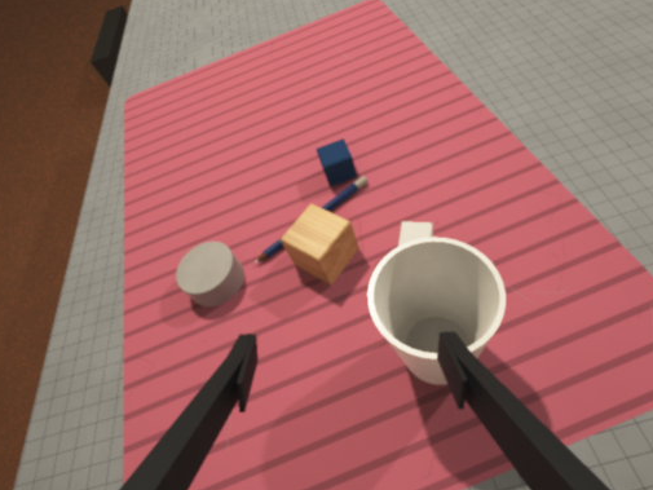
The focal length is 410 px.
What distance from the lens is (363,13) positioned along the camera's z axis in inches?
24.00

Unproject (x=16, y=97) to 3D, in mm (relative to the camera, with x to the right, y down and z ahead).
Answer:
(-1734, -826, 2291)

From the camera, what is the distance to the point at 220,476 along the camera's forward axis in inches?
11.87

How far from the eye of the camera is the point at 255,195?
1.477ft

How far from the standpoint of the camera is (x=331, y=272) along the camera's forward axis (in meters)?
0.35

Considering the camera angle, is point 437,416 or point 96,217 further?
point 96,217

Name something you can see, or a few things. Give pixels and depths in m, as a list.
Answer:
- cylinder (210, 274): 0.370 m
- cube (321, 243): 0.337 m
- pencil (327, 206): 0.405 m
- cup (435, 300): 0.305 m

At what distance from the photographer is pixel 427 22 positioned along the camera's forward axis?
21.91 inches

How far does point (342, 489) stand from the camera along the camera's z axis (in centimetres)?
27.8

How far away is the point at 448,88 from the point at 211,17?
1.604ft

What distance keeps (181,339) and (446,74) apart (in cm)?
41.8

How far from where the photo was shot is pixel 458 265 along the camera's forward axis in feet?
0.86

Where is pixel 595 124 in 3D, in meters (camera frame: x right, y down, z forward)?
(0.265, -0.118, 0.391)

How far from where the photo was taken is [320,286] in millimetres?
367

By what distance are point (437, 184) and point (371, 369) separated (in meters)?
0.19

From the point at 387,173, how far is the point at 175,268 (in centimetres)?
23.9
